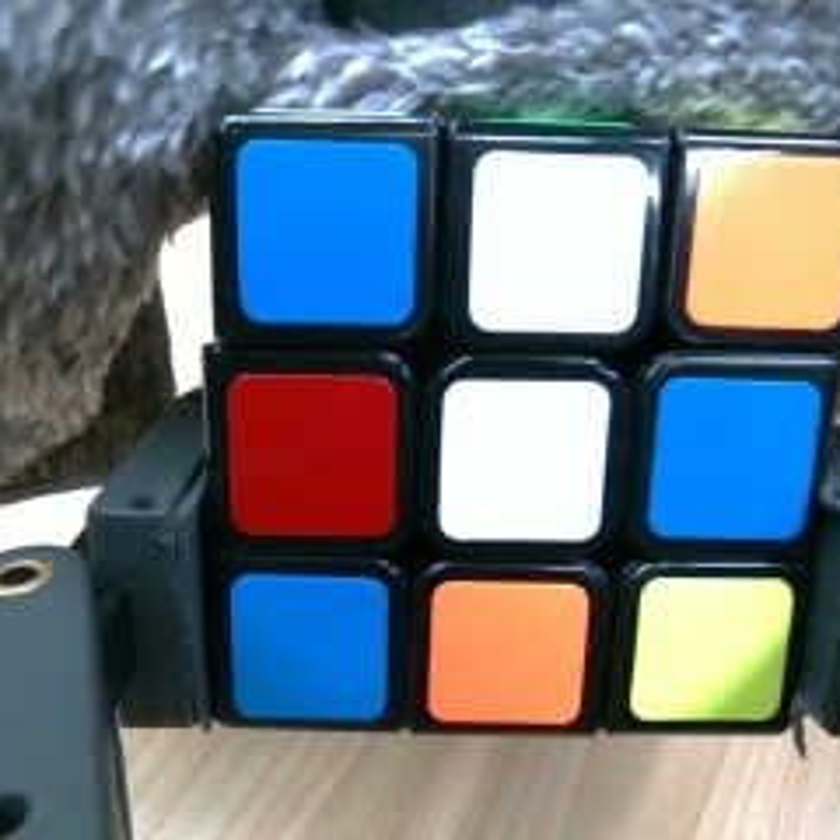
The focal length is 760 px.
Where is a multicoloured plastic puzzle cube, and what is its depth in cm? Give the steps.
Location: (533, 302)
Endpoints: (208, 415), (823, 440)
Apparent span = √((823 − 208)² + (440 − 415)²) = 616 px
Real span ≈ 6.2 cm
Distance from the camera = focal length × real span ÷ apparent span = 760 × 6.2 ÷ 616 = 7.6 cm
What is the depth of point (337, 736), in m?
0.154
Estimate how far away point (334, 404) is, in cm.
7.5
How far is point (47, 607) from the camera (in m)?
0.066
